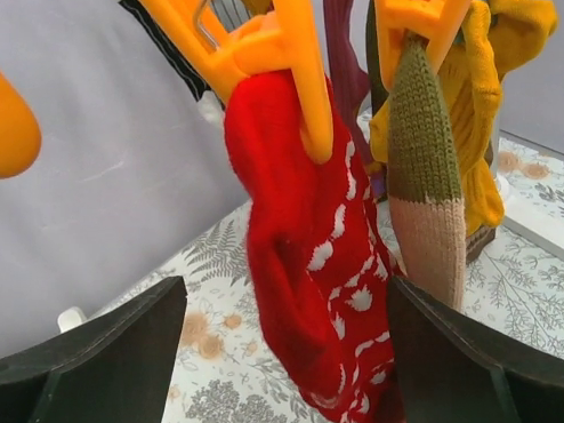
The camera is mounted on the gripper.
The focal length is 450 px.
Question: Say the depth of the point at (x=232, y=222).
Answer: 25.3in.

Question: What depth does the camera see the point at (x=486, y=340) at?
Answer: 3.5in.

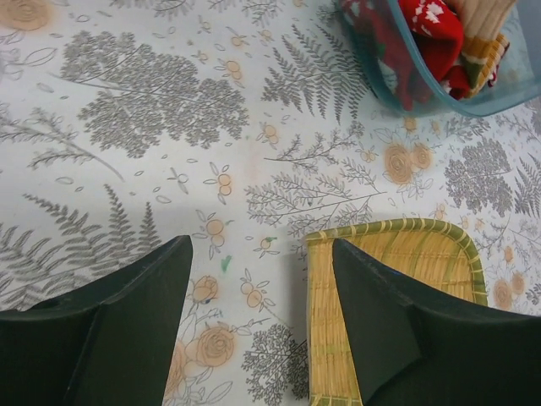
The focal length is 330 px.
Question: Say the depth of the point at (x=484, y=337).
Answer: 1.8in.

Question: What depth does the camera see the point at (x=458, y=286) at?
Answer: 12.9in.

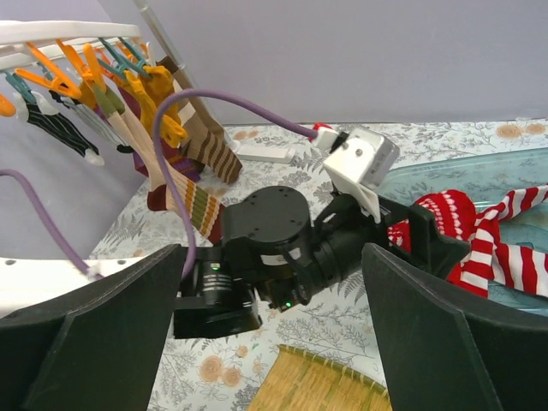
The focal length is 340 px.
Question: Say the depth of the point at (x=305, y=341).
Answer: 20.1in.

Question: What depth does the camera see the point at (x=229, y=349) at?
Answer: 21.5in.

